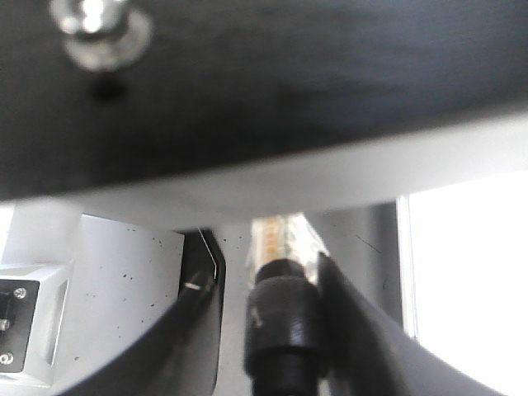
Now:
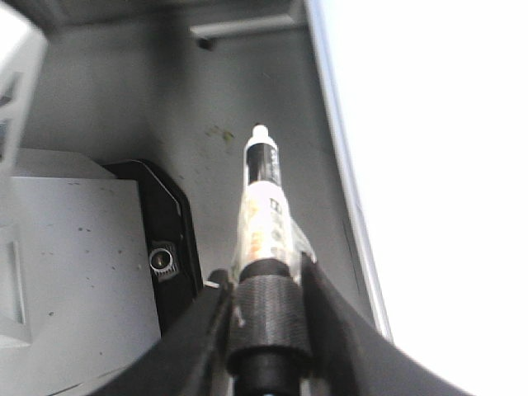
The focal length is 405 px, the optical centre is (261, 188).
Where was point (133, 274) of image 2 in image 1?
hidden
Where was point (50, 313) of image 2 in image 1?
[76, 358]
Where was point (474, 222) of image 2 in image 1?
out of view
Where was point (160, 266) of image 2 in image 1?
hidden
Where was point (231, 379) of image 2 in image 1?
on the gripper
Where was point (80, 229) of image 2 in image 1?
[124, 276]
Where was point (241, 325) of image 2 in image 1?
on the gripper
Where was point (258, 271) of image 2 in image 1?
moved
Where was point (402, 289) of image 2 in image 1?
out of view
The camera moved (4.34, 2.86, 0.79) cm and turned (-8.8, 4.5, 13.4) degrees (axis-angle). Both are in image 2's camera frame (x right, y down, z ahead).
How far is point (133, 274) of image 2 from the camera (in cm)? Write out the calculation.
Match in image 1: hidden, so can't triangulate
Estimated depth ≈ 77.8 cm
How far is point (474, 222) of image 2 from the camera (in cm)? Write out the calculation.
Match in image 1: out of view, so can't triangulate
Estimated depth ≈ 33.7 cm
